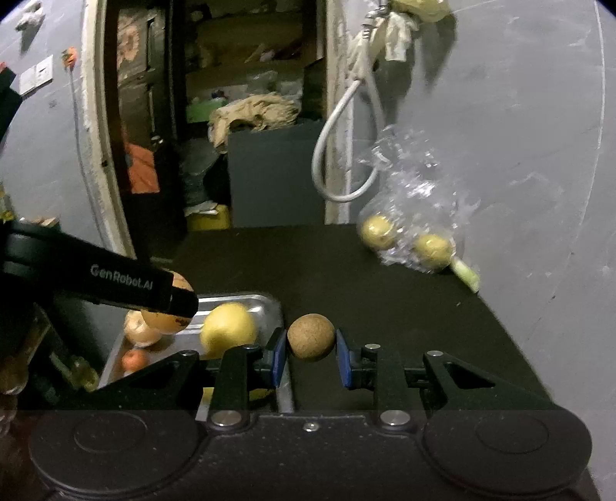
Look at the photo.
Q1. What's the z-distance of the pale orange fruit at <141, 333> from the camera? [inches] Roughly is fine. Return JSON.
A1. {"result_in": 11}

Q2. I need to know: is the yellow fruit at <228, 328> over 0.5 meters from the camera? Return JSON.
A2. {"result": false}

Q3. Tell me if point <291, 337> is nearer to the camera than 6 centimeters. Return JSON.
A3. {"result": false}

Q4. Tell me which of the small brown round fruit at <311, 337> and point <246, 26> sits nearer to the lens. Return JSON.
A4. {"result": "small brown round fruit at <311, 337>"}

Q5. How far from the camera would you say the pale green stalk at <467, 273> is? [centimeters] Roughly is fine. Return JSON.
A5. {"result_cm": 40}

